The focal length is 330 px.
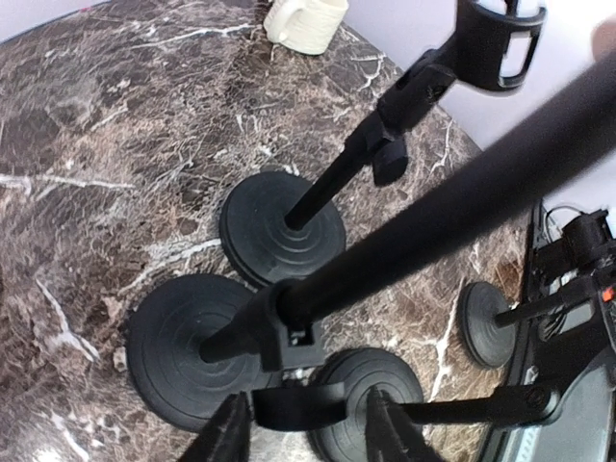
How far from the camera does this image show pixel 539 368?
0.127 meters

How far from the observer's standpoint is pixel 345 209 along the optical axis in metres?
0.328

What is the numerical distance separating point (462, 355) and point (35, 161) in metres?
0.454

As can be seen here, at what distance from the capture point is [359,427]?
0.214 meters

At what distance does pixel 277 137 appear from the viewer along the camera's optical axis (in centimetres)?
33.0

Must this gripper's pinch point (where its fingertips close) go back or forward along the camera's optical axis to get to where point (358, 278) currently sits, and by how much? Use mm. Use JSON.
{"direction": "back", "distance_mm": 28}

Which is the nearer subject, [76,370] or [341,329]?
[76,370]

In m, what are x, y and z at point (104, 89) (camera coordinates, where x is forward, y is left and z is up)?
(0.265, 0.192, 0.140)

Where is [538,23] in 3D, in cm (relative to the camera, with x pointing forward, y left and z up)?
(8.7, -9.3, 8.2)

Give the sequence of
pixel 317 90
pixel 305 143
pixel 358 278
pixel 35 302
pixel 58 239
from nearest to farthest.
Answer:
1. pixel 358 278
2. pixel 35 302
3. pixel 58 239
4. pixel 305 143
5. pixel 317 90

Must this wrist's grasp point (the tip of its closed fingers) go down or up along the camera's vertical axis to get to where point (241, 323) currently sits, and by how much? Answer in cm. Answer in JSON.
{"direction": "up", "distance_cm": 2.3}

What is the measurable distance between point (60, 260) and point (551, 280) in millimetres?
638

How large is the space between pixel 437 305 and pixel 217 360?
0.796 feet

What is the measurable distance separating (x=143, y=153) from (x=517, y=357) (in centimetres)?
49.0

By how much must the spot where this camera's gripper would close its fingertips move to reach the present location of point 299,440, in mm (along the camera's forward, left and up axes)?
(120, 3, -100)

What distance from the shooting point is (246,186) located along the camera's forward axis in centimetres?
27.0

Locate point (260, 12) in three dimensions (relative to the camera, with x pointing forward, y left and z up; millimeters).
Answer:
(436, 62, 343)

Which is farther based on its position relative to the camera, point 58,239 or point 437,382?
point 437,382

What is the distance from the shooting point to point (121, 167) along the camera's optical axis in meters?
0.244

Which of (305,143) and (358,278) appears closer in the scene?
(358,278)

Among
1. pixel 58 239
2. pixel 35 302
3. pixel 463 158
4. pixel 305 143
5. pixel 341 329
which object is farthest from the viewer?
pixel 463 158

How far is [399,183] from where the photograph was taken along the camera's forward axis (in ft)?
1.260

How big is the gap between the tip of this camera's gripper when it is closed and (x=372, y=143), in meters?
0.126

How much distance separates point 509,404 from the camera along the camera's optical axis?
128 millimetres

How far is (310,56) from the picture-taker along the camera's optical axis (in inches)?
16.92

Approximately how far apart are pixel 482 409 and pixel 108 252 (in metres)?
0.262
